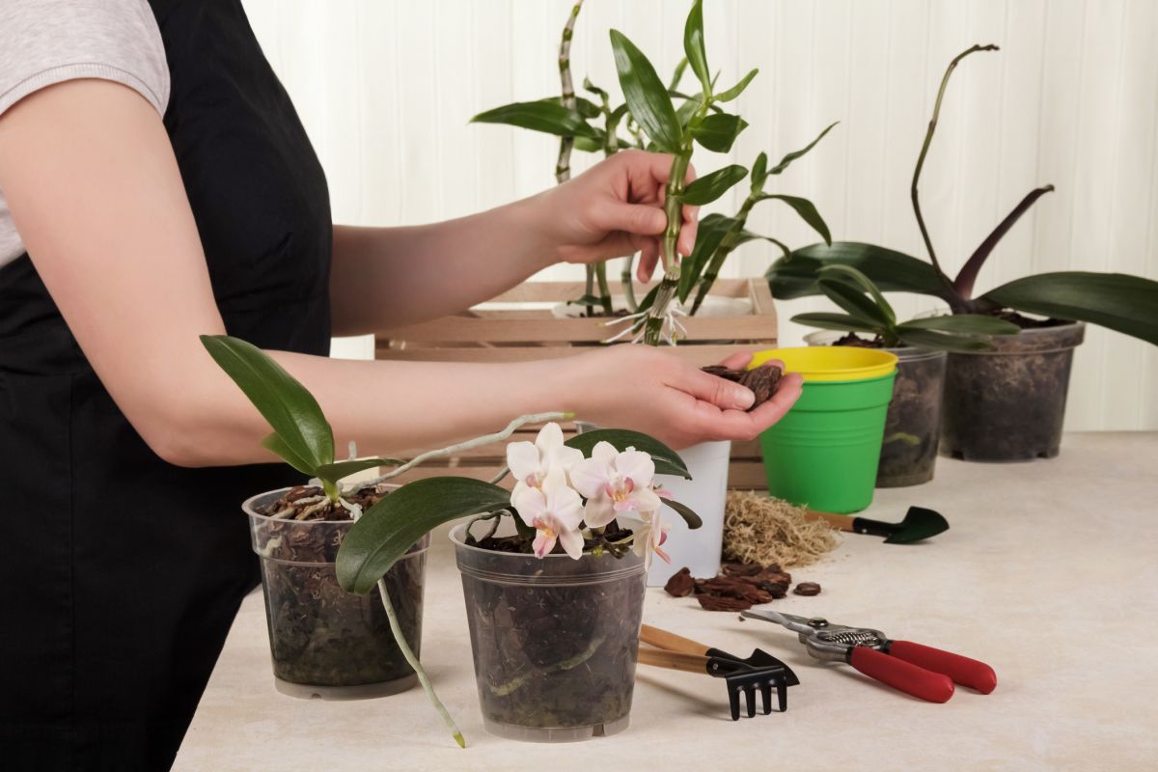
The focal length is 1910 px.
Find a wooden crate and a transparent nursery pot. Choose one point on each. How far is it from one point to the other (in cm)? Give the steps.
Wooden crate: at (566, 338), depth: about 182.9 cm
Transparent nursery pot: at (552, 639), depth: about 119.6 cm
Difference across the image: about 20.4 cm
Depth difference = 182.9 - 119.6 = 63.3 cm
Straight-line distance = sqrt(difference across the image^2 + depth difference^2) = sqrt(20.4^2 + 63.3^2) = 66.5 cm
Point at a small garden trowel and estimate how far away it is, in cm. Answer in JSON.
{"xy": [891, 532], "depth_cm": 160.5}
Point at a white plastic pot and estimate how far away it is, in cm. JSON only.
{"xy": [702, 505], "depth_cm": 148.0}
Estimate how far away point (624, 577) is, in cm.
120.4
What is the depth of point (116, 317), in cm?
132.6
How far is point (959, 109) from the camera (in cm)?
229.2
